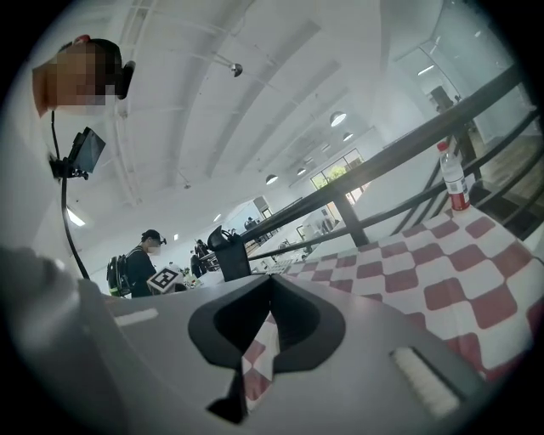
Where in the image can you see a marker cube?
(166, 279)

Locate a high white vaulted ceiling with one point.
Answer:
[256, 77]

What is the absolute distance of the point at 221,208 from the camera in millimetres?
5004

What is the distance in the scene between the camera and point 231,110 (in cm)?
271.2

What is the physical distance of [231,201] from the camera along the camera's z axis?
5197 millimetres

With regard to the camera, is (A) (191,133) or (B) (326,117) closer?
(A) (191,133)

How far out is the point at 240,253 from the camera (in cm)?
92.5

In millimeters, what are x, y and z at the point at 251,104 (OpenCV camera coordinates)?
(-557, -2844, 2728)

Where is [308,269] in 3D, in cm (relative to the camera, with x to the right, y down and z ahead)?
(17.5, 26.8, 57.9)

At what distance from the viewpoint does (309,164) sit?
6.214 meters

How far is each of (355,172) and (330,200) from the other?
0.173 metres

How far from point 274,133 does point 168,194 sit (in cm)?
437.9

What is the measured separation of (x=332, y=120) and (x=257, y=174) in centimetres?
395.9

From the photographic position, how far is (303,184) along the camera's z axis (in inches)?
241.11

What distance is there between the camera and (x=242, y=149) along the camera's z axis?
14.044 ft

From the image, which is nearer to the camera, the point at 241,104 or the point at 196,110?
the point at 196,110

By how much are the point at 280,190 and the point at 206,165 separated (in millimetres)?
3409

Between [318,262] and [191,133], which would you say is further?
[191,133]

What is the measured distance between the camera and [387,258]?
1.059 feet

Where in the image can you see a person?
(137, 266)
